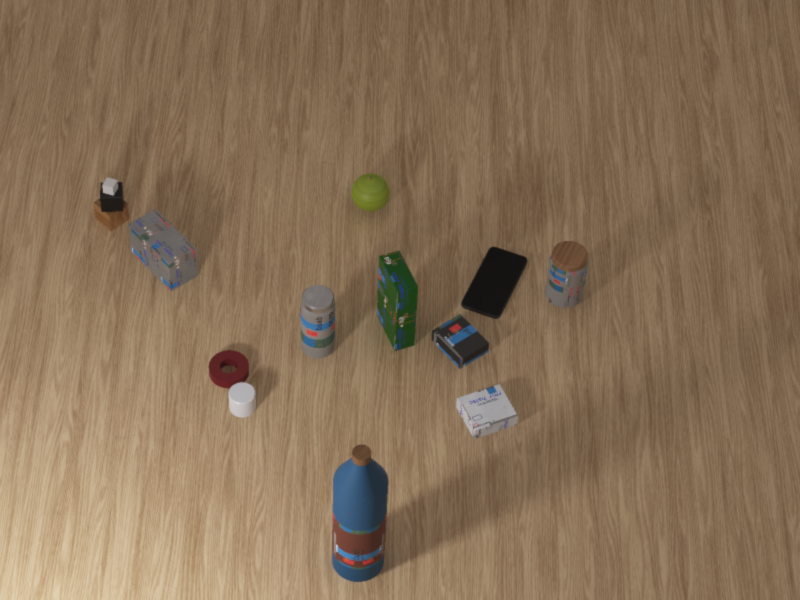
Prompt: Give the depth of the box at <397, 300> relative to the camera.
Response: 3.59 meters

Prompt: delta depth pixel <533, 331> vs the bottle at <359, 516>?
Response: 0.50 meters

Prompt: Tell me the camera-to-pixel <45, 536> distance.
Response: 3.43 meters

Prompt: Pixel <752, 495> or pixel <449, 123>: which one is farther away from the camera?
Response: pixel <449, 123>

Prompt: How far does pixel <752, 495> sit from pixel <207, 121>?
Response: 1.32 meters

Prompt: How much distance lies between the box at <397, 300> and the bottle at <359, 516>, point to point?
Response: 0.49 meters

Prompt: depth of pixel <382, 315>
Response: 3.71 meters

